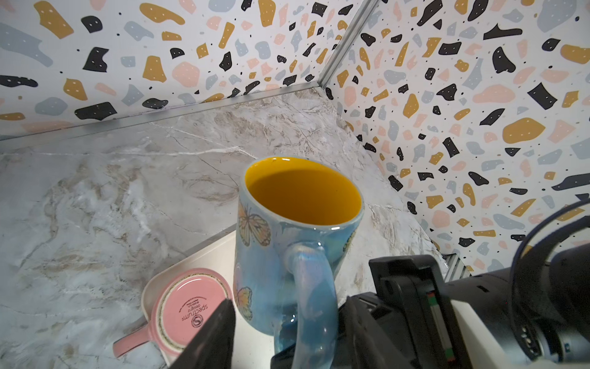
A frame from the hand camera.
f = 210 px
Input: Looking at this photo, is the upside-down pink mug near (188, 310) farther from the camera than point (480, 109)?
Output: no
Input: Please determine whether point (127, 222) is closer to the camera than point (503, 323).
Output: no
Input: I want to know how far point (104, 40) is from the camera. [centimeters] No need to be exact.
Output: 31 centimeters
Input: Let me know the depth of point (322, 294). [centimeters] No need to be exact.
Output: 9 centimeters
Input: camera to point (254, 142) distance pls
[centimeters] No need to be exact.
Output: 52 centimeters
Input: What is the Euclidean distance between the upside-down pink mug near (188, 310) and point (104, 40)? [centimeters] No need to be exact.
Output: 38 centimeters
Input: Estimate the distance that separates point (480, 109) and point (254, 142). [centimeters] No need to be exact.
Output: 58 centimeters
